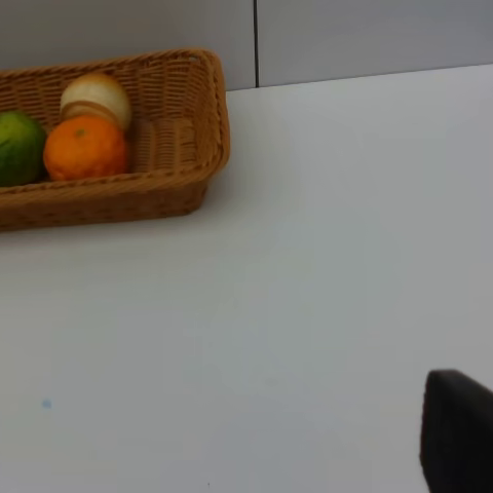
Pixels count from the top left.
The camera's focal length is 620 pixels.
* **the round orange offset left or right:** 84 mm left.
